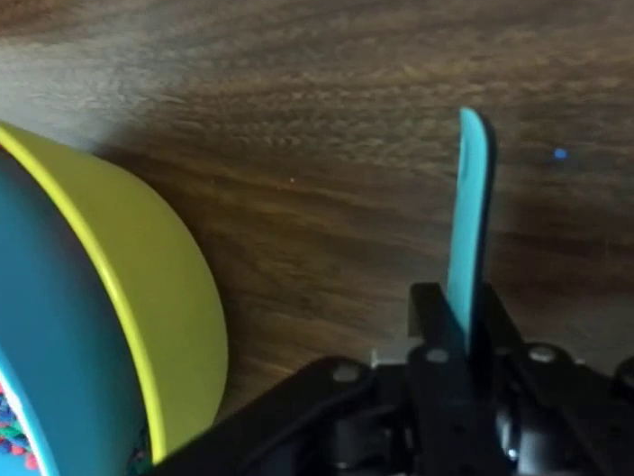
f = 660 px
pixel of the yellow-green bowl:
x=181, y=310
